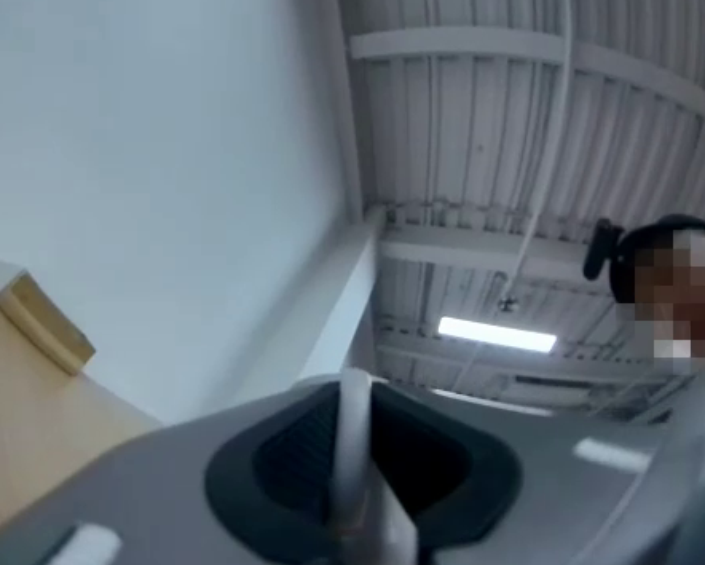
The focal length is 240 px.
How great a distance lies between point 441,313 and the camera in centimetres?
296.9

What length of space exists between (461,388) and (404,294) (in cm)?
247.5

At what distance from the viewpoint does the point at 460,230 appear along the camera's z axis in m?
2.07

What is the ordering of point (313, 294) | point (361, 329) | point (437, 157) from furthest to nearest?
point (361, 329) → point (437, 157) → point (313, 294)

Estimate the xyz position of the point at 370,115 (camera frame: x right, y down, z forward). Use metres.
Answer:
(0.155, -1.302, 1.633)

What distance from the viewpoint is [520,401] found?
3.46m

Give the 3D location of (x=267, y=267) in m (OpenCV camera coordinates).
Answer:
(-0.406, -0.070, 1.100)

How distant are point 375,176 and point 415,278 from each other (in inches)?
49.17

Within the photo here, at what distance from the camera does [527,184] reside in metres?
1.60

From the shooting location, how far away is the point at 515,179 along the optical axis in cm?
161.2

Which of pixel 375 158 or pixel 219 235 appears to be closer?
pixel 219 235

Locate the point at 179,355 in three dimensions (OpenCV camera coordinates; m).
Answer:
(-0.597, 0.262, 0.711)

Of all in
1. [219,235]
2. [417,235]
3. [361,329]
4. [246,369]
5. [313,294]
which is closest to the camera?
[219,235]

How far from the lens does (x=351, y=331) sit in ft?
5.67

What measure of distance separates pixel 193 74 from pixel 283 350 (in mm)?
1211

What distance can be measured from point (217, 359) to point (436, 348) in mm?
3092

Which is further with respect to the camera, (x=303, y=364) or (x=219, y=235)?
(x=303, y=364)

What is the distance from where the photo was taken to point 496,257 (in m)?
1.84

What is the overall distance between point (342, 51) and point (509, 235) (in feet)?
6.42

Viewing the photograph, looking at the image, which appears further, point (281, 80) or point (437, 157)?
point (437, 157)

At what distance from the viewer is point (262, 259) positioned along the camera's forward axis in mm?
1058

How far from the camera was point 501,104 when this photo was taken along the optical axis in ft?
4.20

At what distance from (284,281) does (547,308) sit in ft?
9.31
